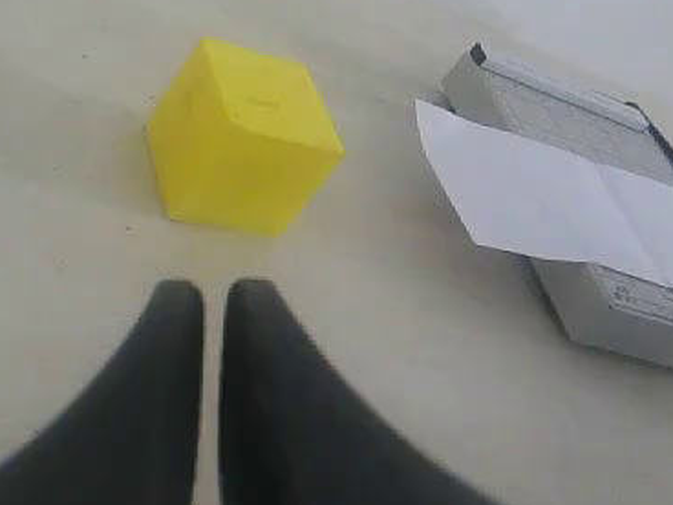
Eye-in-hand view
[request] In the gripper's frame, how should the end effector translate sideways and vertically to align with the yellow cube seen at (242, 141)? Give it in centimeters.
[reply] 1.4 cm right, then 5.9 cm down.
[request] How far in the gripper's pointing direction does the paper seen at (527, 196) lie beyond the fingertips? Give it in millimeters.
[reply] Roughly 352 mm.
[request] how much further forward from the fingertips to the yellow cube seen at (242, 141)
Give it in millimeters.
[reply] Roughly 239 mm.
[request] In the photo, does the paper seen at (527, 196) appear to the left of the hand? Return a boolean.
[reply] False
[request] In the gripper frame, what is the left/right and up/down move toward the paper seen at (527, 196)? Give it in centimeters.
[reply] 18.2 cm right, then 13.5 cm down.
